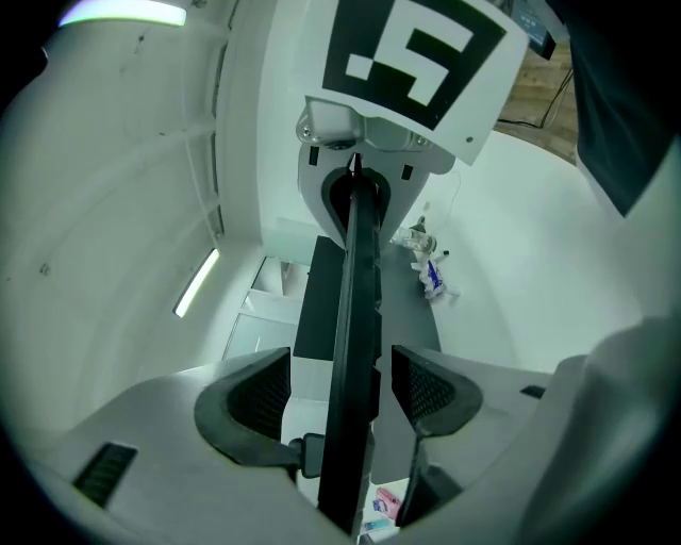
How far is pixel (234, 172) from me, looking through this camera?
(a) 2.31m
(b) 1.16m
(a) 2.31m
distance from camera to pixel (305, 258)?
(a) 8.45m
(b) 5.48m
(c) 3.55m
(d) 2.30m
(c) 3.55m
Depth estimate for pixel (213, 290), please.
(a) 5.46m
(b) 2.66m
(b) 2.66m
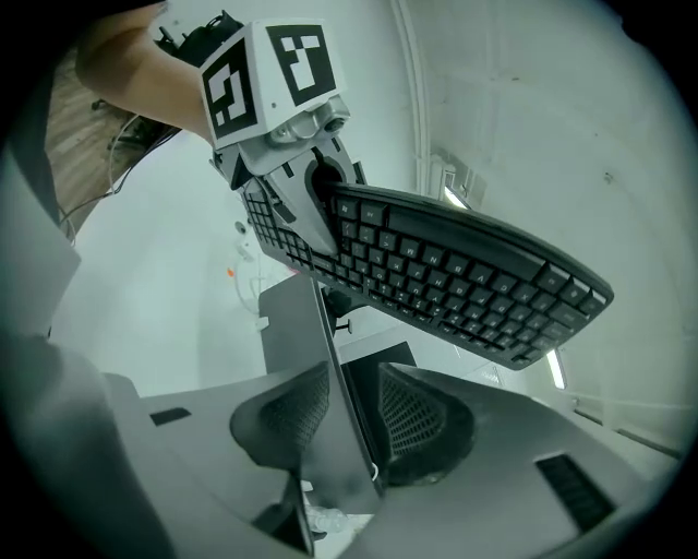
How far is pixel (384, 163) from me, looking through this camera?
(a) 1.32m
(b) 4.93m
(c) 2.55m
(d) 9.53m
(c) 2.55m
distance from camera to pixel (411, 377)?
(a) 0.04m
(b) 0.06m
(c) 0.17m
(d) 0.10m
(b) 0.06m
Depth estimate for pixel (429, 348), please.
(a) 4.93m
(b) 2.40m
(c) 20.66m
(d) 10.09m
(b) 2.40m
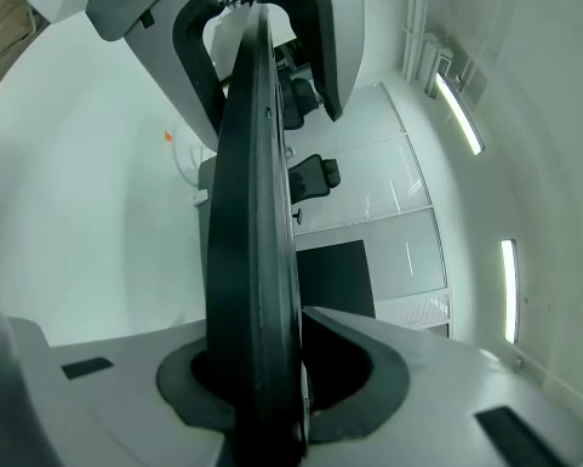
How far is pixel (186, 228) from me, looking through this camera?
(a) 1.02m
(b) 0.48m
(b) 0.48m
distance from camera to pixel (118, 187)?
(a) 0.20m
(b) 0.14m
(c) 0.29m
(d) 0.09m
(c) 0.29m
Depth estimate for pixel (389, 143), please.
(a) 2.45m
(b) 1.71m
(a) 2.45m
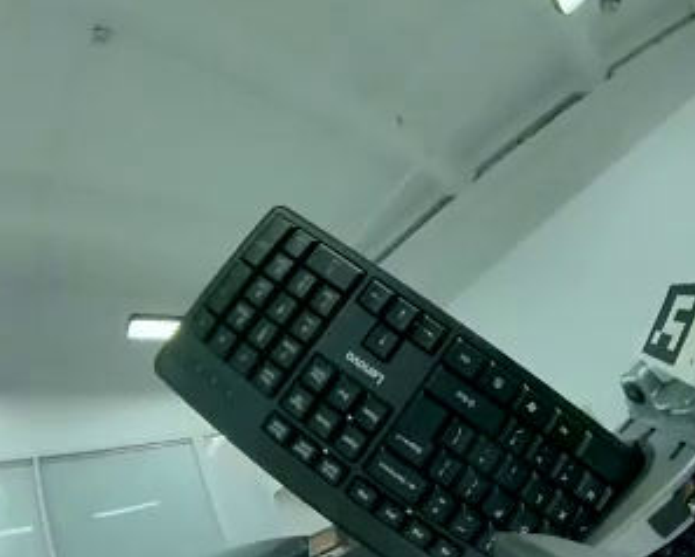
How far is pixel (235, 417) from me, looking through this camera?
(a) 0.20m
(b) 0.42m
(a) 0.20m
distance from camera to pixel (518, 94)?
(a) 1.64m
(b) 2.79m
(b) 2.79m
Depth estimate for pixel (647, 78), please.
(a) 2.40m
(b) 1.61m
(a) 2.40m
